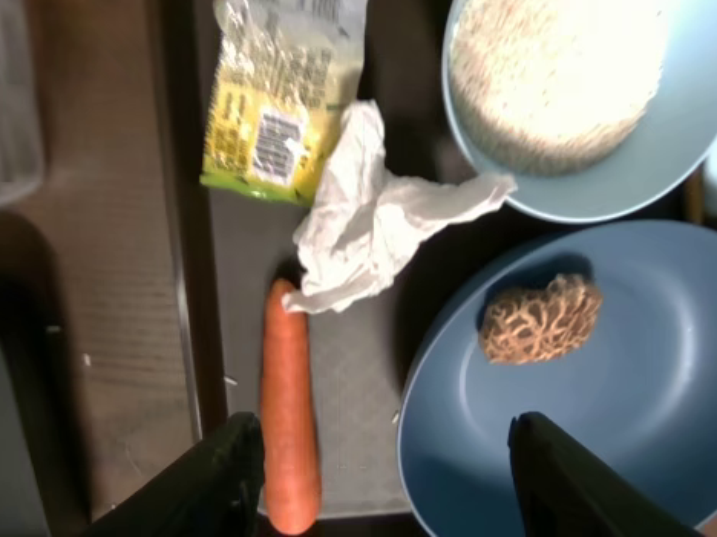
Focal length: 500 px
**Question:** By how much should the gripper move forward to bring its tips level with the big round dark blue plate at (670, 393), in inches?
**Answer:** Measured along the approach axis, the fingertips are short of the big round dark blue plate at (670, 393) by 6.2 inches.

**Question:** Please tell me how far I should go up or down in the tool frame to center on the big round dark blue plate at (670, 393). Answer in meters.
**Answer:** The gripper's vertical error to the big round dark blue plate at (670, 393), expressed in its own frame, is 0.126 meters down.

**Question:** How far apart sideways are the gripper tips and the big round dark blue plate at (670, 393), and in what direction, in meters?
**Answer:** For the fingers to line up with the big round dark blue plate at (670, 393), the hand should shift 0.166 meters to the right.

